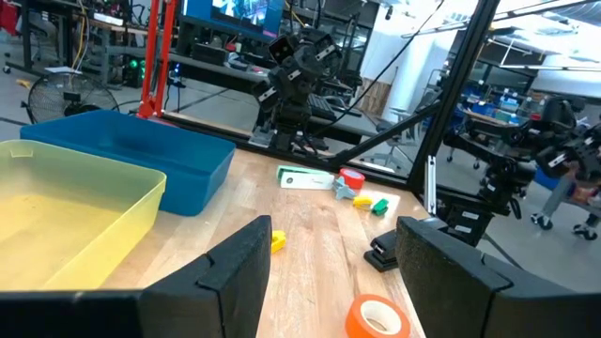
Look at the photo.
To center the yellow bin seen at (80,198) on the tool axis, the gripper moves 29.8 cm left and 10.9 cm down.
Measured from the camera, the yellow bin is 38.9 cm away.
